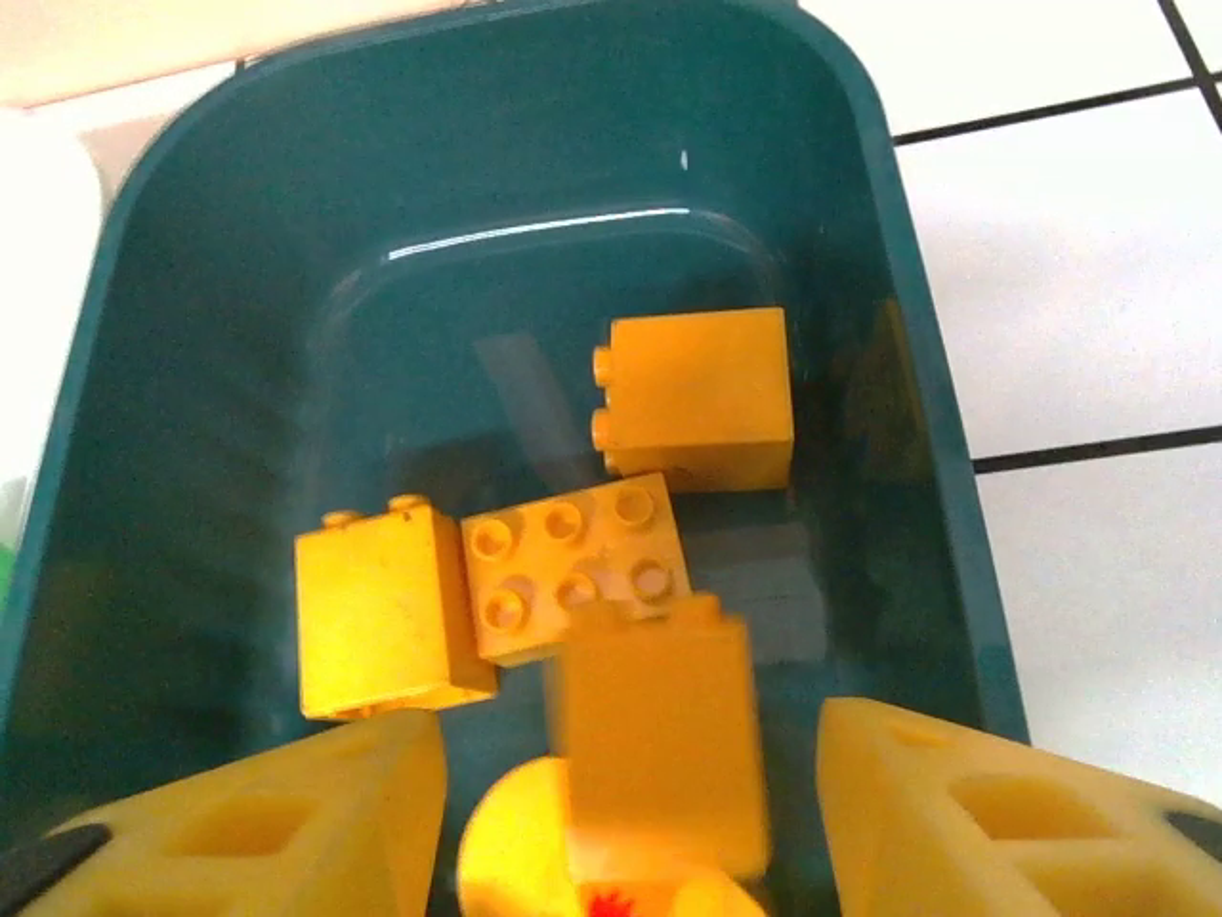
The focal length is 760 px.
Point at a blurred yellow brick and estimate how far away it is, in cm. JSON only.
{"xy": [659, 736], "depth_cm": 12.4}
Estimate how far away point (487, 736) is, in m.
0.173
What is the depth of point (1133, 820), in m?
0.061
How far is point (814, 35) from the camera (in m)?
0.148
